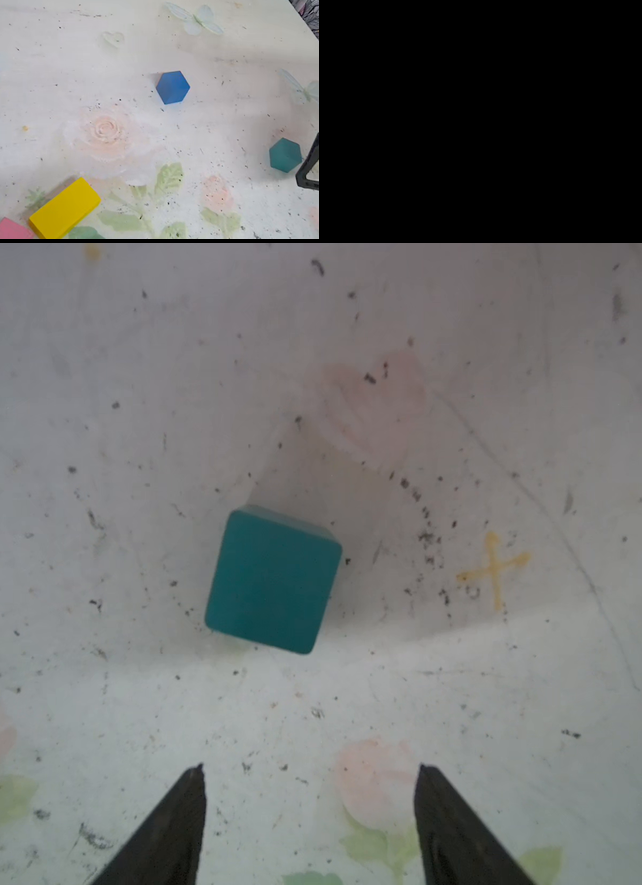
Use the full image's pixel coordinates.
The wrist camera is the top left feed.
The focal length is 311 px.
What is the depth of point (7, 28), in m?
0.399
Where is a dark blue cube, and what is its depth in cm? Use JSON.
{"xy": [172, 87], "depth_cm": 41.6}
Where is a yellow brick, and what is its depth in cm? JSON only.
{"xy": [64, 211], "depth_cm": 28.8}
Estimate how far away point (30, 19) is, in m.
0.423
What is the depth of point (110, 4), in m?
0.506
